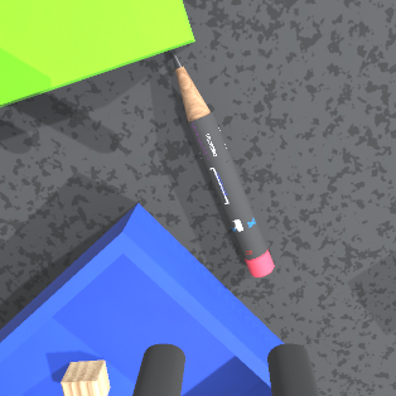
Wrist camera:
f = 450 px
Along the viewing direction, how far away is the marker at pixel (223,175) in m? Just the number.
0.228
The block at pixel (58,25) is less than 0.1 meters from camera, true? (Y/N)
N
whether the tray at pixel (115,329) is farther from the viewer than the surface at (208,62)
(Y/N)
Y
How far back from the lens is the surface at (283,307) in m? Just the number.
0.265
